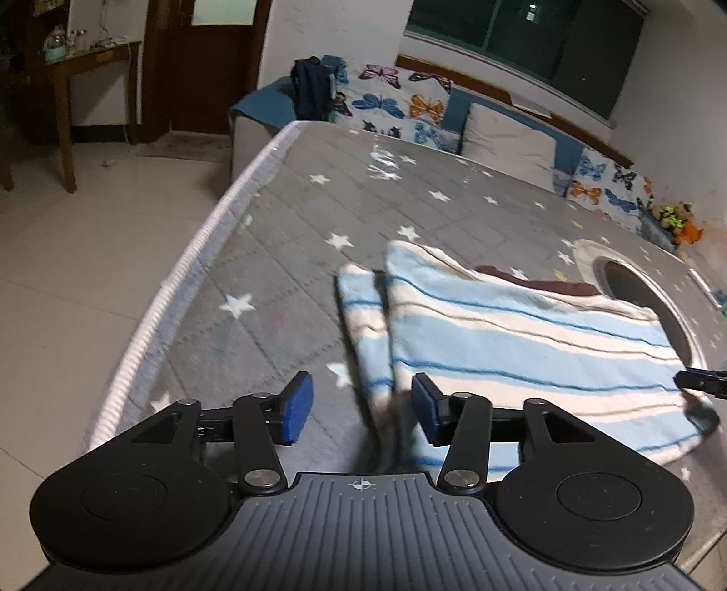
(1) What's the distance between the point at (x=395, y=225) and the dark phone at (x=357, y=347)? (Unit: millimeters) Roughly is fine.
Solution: not visible
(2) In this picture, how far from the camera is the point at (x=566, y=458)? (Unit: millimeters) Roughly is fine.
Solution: approx. 62 mm
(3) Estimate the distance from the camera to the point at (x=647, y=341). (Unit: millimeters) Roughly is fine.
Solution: approx. 294 mm
